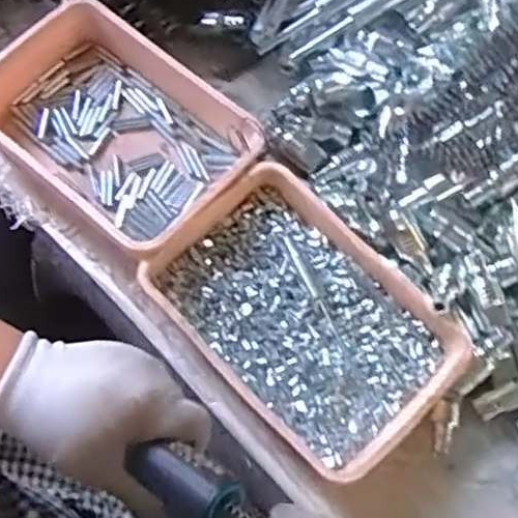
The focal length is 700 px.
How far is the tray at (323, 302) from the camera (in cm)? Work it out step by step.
Edge pixels: (195, 215), (412, 432)
Actual size ≈ 21.2 cm
Size in the image = √((412 − 195)² + (432 − 215)²) = 307 px
Depth = focal length × actual size ÷ size in the image = 700 × 21.2 ÷ 307 = 48.3 cm
